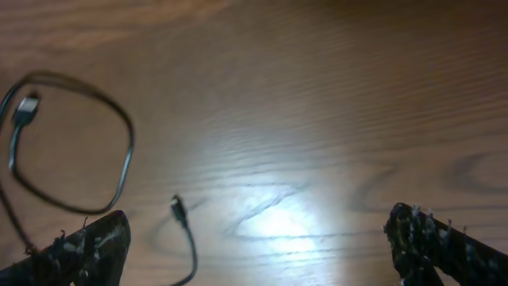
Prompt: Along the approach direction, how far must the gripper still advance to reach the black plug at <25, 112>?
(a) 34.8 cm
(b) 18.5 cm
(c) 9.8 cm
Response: b

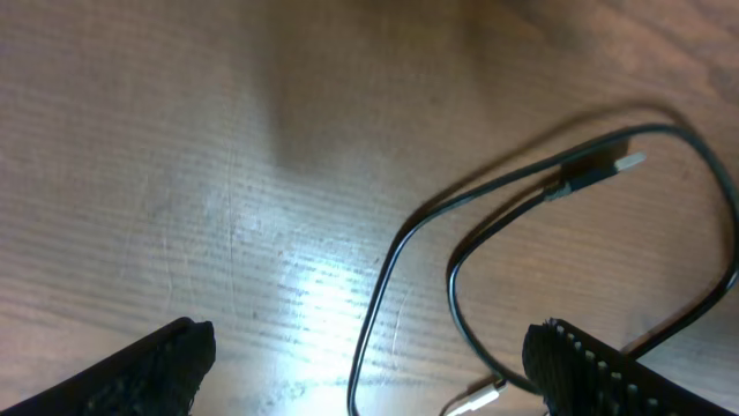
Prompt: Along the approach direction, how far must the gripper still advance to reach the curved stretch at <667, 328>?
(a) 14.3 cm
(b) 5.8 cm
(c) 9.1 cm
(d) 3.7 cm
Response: c

